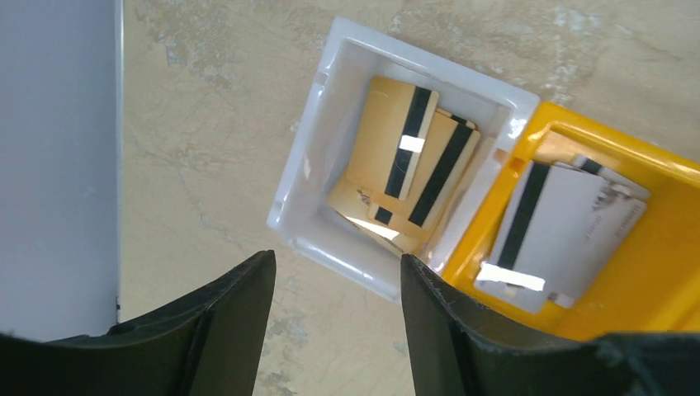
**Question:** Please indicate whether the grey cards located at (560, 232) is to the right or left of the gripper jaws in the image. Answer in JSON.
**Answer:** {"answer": "right"}

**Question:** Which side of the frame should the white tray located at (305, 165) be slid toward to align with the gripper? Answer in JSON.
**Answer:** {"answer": "right"}

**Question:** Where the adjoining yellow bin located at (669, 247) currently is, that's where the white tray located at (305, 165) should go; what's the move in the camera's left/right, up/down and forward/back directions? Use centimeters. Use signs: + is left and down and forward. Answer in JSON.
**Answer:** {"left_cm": -22.1, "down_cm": 5.2, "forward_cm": -2.7}

